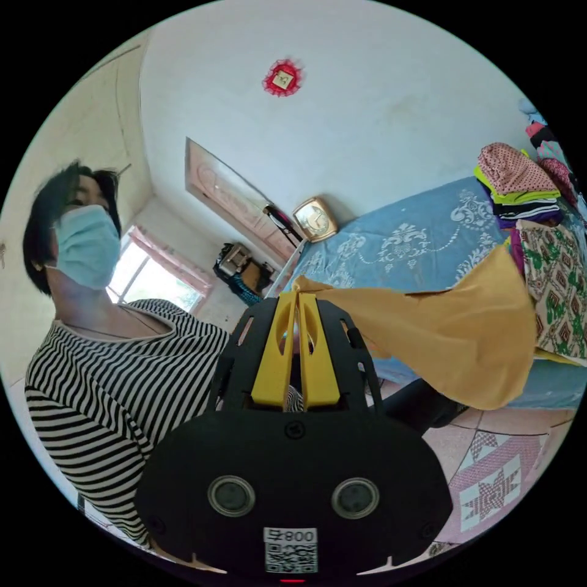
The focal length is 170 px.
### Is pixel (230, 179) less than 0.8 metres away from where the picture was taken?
Nope

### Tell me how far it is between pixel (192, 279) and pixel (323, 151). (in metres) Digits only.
3.30

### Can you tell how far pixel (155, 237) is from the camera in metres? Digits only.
2.81

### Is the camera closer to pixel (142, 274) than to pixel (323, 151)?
Nope

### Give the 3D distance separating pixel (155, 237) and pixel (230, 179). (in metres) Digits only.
2.45

